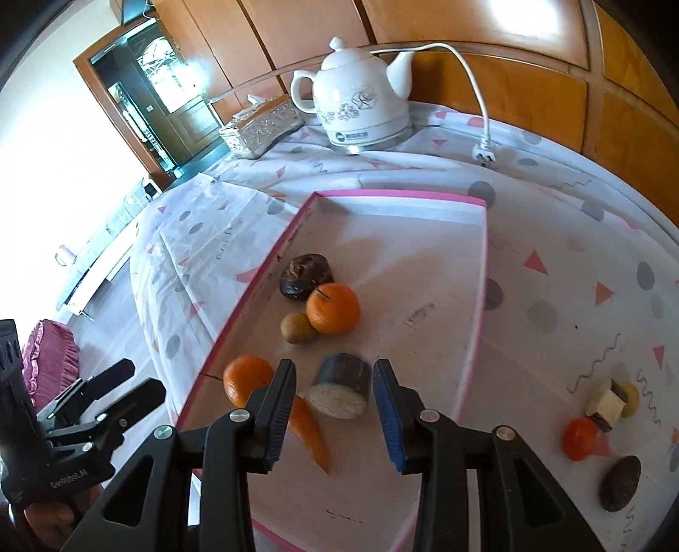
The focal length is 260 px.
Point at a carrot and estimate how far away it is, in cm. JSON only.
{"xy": [310, 429], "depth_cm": 15.6}
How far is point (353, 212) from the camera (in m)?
0.27
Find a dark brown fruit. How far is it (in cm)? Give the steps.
Position in the image: (306, 276)
Opposite edges: (279, 291), (327, 260)
Apparent span = sqrt((327 - 279)^2 + (291 - 260)^2) = 57 px
Physical span ≈ 5.0 cm
Depth = focal length * physical span / apparent span = 260 * 5.0 / 57 = 22.8 cm
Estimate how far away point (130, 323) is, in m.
1.28
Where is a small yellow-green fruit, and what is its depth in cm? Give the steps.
Position in the image: (297, 327)
Opposite edges: (289, 313), (304, 343)
Apparent span = sqrt((304 - 289)^2 + (343 - 313)^2) = 34 px
Physical span ≈ 2.5 cm
Depth = focal length * physical span / apparent span = 260 * 2.5 / 34 = 19.1 cm
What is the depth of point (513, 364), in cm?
14.9
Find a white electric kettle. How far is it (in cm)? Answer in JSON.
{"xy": [361, 102], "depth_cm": 29.1}
